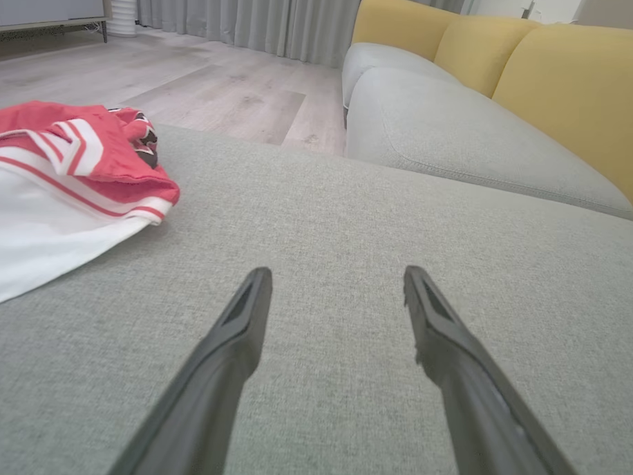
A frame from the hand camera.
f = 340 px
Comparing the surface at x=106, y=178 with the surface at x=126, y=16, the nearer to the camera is the surface at x=106, y=178.
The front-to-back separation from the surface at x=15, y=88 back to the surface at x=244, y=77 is 0.92 metres.
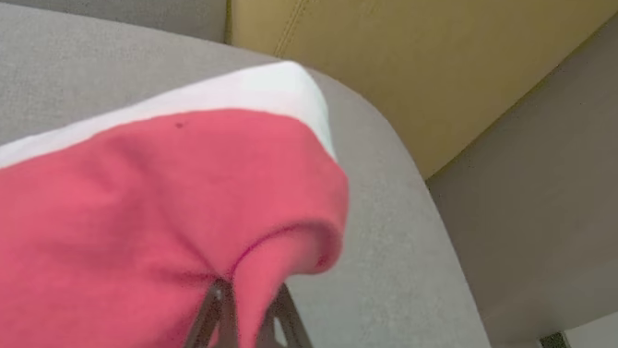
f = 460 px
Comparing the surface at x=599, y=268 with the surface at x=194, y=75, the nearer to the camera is the surface at x=194, y=75.
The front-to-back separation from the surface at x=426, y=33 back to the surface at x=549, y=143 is 0.11 metres.
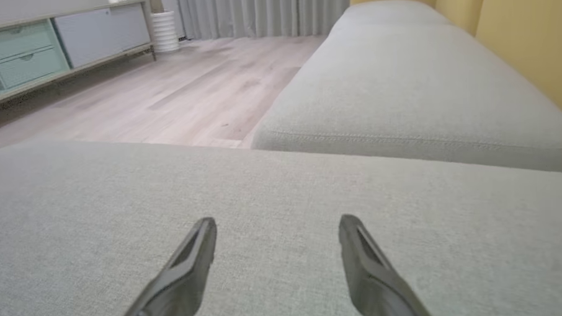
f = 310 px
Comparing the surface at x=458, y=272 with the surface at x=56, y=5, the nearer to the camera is the surface at x=458, y=272.
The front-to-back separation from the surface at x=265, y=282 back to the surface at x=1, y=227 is 0.08 metres.
